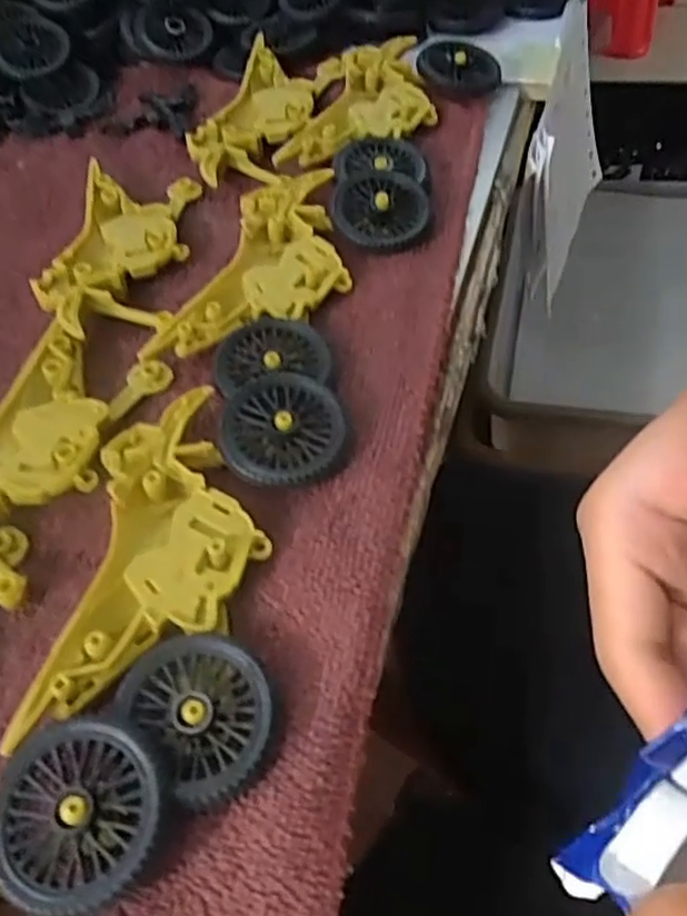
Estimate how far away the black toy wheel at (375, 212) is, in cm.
27.4
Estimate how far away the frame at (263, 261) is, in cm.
25.7
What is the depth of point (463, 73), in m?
0.329
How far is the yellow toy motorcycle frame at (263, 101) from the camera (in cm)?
32.1
